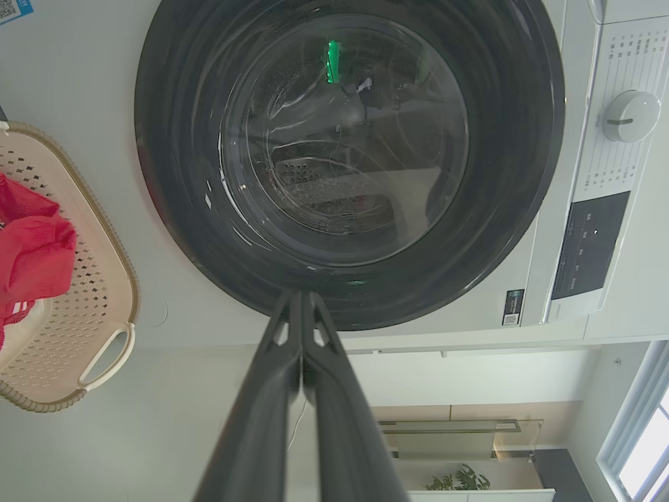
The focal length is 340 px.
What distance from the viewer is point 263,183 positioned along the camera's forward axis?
462 millimetres

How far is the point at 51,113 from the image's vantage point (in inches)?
14.80

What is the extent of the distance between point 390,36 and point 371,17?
0.092 feet

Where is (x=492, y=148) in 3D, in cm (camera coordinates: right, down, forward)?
(16.6, -10.7, 37.4)

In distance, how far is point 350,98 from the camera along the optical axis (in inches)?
16.62

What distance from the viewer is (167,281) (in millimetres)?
482

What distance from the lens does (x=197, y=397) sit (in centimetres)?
88.8

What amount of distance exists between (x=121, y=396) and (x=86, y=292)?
0.950 feet

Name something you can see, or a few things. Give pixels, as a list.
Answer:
- dial [629,117]

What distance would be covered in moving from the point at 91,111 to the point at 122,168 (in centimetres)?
7.0

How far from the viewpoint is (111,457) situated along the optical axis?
548 mm

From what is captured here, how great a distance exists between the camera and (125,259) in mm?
448

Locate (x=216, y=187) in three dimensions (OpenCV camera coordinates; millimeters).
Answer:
(-147, -79, 418)

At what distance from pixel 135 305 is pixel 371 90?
1.370 feet

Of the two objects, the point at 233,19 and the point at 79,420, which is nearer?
the point at 233,19

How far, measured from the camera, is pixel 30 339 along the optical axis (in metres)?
0.407
